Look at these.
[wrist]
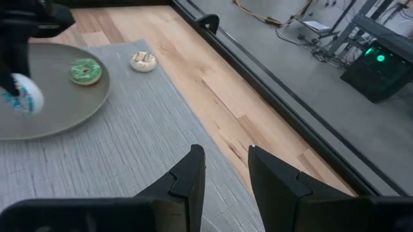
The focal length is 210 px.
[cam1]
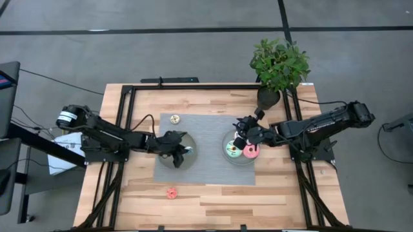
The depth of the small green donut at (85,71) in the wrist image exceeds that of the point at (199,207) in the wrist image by two hundred fifty-eight millimetres.
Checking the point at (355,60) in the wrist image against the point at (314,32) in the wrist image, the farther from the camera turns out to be the point at (314,32) in the wrist image.
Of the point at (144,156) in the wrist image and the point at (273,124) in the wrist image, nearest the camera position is the point at (144,156) in the wrist image.
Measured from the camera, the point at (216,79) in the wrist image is four hundred fifty-two millimetres away.
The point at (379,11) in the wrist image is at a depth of two thousand four hundred sixty-four millimetres.
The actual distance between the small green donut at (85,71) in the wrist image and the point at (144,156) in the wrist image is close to one hundred seventy-seven millimetres.
